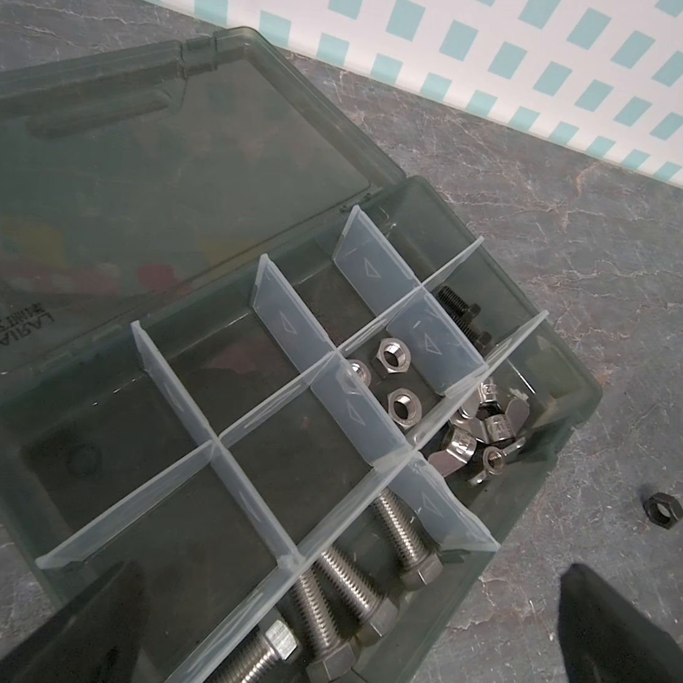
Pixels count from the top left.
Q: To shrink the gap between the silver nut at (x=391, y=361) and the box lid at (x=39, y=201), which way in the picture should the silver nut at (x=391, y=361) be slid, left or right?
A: left
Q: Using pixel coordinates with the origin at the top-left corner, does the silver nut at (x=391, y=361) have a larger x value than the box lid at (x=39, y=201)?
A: yes
